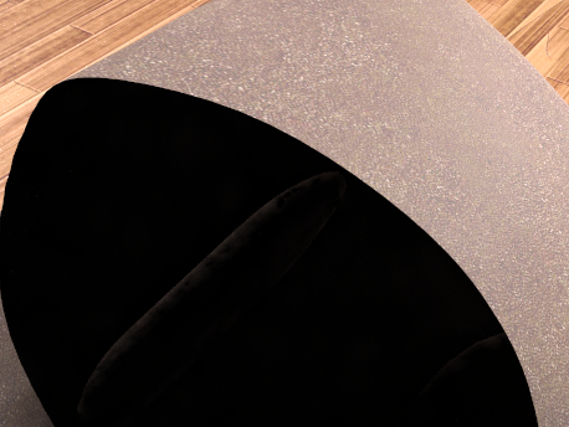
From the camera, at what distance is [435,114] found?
3.16ft

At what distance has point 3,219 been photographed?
35.3 inches

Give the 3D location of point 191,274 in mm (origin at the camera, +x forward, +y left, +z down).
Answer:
(1048, 86, 57)

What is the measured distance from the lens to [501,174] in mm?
953

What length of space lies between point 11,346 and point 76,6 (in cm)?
217

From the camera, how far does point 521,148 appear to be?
0.99 metres

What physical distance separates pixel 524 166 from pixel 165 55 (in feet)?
1.09

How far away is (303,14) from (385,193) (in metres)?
0.26

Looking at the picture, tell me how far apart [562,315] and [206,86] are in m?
0.35

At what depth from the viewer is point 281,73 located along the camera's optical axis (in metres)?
0.93

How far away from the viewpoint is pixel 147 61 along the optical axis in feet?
2.99

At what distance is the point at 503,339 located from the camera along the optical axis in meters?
1.28

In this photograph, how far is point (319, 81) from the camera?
3.08 feet

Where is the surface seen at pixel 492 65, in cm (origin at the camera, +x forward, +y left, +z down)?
(109, -21, -15)

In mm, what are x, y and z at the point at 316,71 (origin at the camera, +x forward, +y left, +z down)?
(949, -27, -122)

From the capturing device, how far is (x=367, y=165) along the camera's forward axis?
2.88 ft
